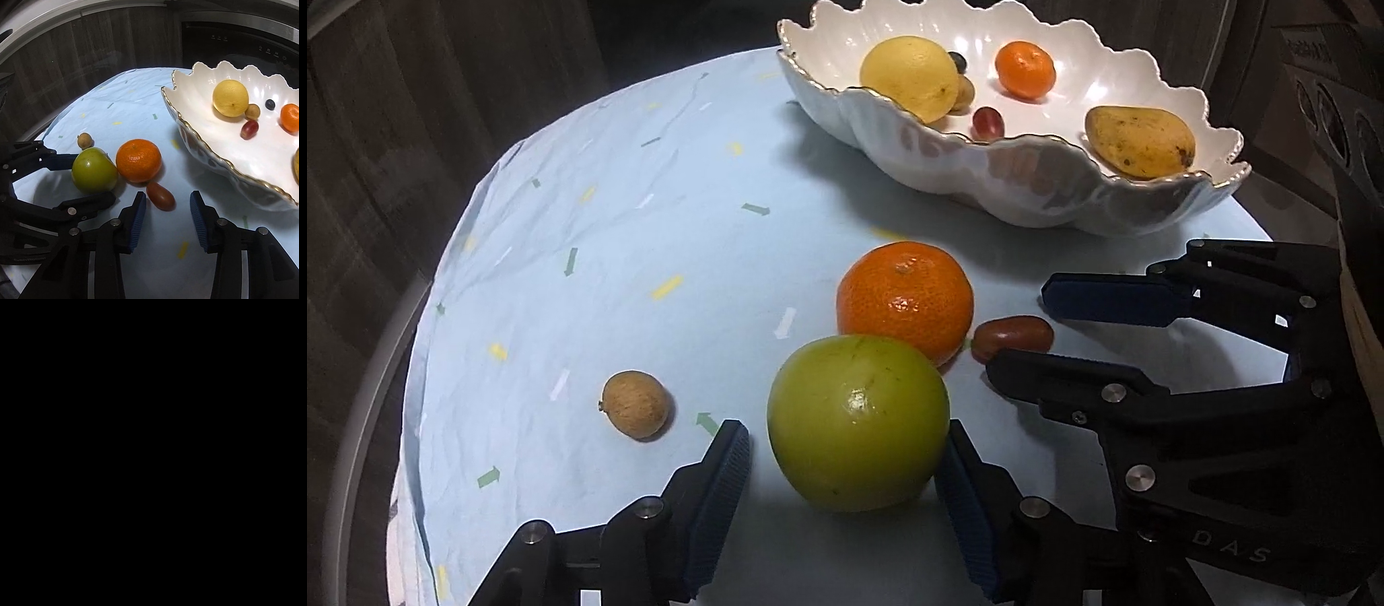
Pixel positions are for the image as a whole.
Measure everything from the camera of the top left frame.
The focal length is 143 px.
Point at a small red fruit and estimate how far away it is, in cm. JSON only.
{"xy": [161, 199], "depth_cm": 12.0}
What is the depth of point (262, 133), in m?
0.170
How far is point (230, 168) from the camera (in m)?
0.078
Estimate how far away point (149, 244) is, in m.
0.104
